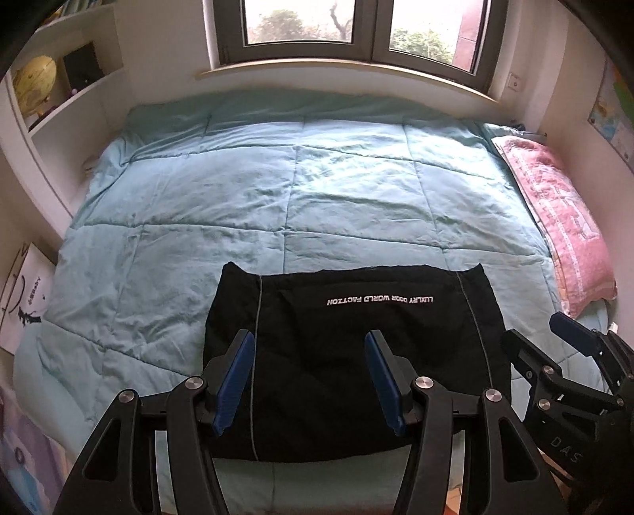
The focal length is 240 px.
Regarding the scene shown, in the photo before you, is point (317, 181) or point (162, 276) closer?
point (162, 276)

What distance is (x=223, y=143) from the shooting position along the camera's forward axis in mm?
705

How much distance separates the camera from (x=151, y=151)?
0.701 metres

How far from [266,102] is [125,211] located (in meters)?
0.639

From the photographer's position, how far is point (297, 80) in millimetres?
734

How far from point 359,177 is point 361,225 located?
0.572 ft

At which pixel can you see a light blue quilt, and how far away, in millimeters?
(277, 206), 576 millimeters

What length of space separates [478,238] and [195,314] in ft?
2.309

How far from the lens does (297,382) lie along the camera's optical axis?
1.066 feet

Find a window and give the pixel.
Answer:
(349, 32)

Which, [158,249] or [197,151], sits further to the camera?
[197,151]

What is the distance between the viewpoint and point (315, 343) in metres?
0.351

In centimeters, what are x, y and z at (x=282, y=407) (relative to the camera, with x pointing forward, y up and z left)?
(29.9, -19.0, 4.1)

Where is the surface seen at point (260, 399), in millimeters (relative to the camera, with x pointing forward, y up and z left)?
(299, -179, 71)

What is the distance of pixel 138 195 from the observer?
0.585 m

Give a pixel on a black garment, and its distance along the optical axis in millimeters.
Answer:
(340, 348), 345 millimeters

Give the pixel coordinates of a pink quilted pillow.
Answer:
(563, 221)

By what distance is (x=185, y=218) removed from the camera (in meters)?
0.538

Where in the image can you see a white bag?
(23, 302)

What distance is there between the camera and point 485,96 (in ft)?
2.172

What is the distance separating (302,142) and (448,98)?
0.684m

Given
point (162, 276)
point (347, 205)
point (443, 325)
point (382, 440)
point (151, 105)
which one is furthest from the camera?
point (151, 105)
